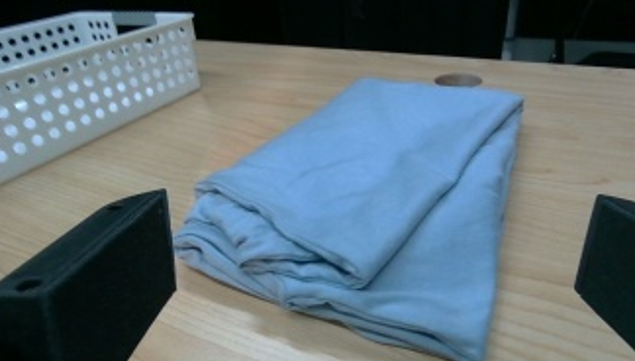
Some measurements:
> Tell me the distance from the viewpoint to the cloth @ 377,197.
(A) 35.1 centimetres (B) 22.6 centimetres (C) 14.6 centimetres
B
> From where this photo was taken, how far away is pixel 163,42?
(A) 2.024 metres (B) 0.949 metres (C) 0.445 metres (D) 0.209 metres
C
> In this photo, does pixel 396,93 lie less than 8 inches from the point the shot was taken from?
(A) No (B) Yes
A
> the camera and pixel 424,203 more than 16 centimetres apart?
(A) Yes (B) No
A
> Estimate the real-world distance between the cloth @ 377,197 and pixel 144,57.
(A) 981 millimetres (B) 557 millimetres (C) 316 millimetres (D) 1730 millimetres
C
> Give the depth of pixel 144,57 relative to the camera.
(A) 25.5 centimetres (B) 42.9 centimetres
B
